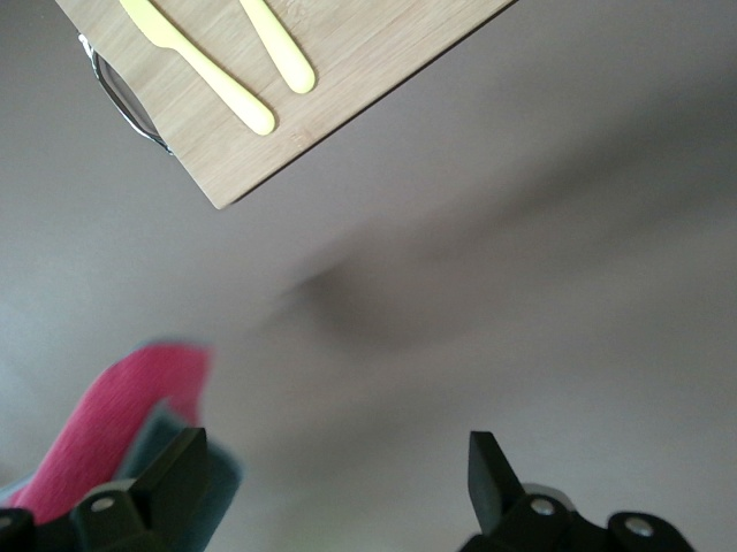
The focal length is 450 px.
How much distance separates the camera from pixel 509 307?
0.397 meters

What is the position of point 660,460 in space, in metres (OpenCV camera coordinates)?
(0.286, 0.181, 0.437)

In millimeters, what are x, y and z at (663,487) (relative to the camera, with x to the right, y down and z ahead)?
(298, 214, 450)

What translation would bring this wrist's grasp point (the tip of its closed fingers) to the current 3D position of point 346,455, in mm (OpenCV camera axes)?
(-19, 148, 354)

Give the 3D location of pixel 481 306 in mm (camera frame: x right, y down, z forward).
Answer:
(100, 26, 402)

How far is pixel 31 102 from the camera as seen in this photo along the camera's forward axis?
401 mm

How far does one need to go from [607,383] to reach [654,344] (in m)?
0.055

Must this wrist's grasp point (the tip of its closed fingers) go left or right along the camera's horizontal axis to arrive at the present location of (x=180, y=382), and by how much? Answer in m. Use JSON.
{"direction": "left", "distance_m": 0.085}

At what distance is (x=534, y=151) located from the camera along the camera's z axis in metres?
0.338

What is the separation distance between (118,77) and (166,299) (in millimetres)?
215

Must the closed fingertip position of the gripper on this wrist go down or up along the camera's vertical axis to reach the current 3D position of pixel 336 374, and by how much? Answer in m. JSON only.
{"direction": "down", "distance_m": 0.042}

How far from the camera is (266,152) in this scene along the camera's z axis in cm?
36.7

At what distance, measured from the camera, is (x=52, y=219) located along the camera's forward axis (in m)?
0.453

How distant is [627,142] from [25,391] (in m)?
0.739

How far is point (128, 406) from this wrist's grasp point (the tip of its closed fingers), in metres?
0.104

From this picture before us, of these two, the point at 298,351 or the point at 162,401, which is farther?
the point at 298,351

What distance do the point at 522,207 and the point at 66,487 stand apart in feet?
1.095

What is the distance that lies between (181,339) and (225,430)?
0.131 meters

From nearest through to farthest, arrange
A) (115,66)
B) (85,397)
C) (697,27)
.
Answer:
(85,397)
(697,27)
(115,66)

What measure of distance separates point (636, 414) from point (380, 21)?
410 millimetres

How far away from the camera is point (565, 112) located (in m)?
0.323

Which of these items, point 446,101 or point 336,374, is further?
point 336,374

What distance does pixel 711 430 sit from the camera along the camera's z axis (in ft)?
1.350

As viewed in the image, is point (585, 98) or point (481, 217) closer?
point (585, 98)

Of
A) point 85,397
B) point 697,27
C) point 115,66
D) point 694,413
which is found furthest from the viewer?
point 694,413

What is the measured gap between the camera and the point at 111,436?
187 mm

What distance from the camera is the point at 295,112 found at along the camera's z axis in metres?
0.348
